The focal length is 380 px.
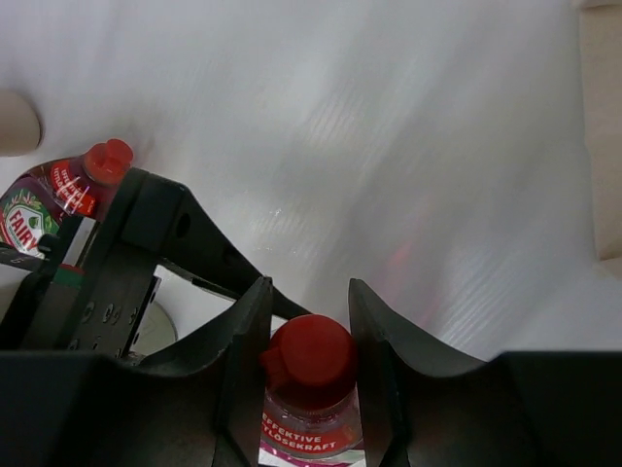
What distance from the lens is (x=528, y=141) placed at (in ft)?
0.65

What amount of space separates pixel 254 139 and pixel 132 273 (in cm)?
16.1

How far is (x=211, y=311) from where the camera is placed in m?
0.32

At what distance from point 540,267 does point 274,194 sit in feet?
0.56

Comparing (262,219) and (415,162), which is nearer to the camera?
(415,162)

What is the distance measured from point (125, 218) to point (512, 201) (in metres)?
0.19

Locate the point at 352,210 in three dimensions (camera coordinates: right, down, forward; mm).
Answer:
(24, -18, 247)

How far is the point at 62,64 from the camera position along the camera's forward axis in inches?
12.35

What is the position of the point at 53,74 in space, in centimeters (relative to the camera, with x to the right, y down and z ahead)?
(-22.2, -13.9, 32.0)

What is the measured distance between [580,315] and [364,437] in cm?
17.2

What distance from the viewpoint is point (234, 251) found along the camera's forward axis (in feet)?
0.47

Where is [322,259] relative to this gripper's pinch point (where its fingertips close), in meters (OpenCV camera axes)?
(0.007, -0.004, 0.116)

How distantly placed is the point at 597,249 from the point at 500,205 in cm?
5.3

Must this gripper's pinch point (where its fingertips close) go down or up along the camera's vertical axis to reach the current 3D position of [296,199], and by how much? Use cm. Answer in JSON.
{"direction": "up", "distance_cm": 4.5}

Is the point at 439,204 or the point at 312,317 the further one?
the point at 439,204

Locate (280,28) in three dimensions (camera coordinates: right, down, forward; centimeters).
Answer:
(-2.1, -13.0, 23.5)

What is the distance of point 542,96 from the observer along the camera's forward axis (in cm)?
19.2

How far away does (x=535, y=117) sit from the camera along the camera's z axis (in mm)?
195

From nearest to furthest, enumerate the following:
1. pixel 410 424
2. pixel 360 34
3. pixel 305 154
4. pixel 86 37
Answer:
1. pixel 410 424
2. pixel 360 34
3. pixel 305 154
4. pixel 86 37

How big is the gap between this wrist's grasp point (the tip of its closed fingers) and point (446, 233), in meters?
0.12

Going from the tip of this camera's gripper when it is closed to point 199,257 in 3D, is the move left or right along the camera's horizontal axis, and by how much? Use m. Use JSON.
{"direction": "left", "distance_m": 0.036}

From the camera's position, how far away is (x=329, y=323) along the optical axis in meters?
0.11

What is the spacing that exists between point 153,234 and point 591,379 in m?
0.10

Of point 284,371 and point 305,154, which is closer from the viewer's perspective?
point 284,371

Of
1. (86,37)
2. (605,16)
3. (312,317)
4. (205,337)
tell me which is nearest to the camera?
(205,337)

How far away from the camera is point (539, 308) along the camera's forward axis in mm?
218

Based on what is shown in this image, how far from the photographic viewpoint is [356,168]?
0.785 feet
